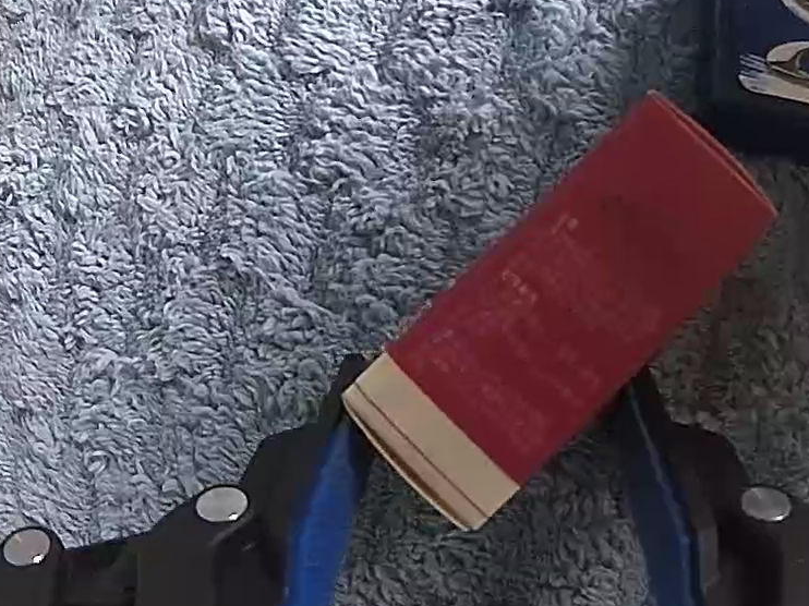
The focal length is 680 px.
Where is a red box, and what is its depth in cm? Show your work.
Location: (568, 303)
Edge pixels: (397, 471), (730, 151)
Size in the image = √((730 - 397)² + (471 - 151)²) = 462 px
Actual size ≈ 6.8 cm
Distance from the camera = focal length · actual size / size in the image = 680 · 6.8 / 462 = 10.0 cm
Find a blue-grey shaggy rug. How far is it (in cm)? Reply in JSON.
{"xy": [164, 31], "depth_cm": 14.5}
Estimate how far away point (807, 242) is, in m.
0.123
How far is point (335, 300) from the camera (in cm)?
12.7
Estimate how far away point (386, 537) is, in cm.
11.6
